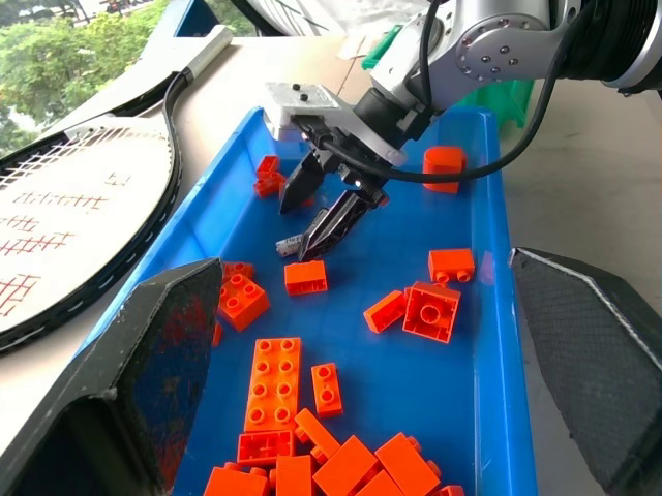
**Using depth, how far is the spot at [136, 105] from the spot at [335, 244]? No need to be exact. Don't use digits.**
Sixteen inches.

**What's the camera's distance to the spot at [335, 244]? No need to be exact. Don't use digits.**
Thirteen inches.

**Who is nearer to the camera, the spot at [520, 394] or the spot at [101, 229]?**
The spot at [520, 394].

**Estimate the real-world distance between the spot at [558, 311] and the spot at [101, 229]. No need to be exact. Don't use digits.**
Sixteen inches.

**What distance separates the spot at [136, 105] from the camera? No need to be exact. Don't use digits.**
Twenty-two inches.

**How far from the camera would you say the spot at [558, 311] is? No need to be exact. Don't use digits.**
Three inches.

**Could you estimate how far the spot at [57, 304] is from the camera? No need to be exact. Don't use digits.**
Twelve inches.

